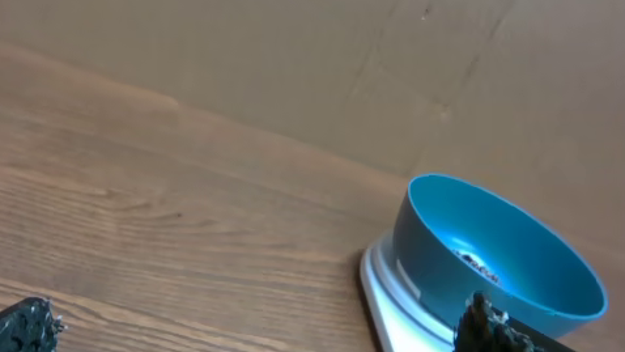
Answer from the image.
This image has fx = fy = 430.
To bring the tool in line with the bowl near (472, 244), nudge it right.
The camera is separated from the white scale near (416, 336) by 32.9 centimetres.
Pointing the fingers straight at the white scale near (416, 336) calls for a shift of 12.0 centimetres right and 18.7 centimetres down.
Looking down the gripper's axis, the fingertips are behind the bowl near (472, 244) by 28.1 centimetres.
